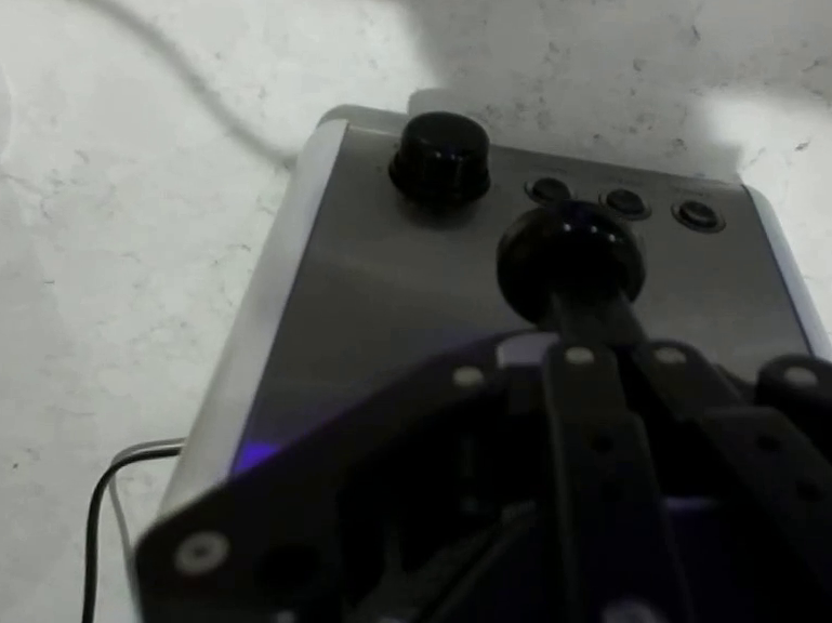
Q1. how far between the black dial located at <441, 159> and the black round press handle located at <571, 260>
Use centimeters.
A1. about 6.4 cm

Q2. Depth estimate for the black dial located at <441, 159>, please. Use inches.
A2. about 8.6 in

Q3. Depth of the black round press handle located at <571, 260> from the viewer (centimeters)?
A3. about 16.7 cm

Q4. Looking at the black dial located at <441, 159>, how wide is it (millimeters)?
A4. about 28 mm

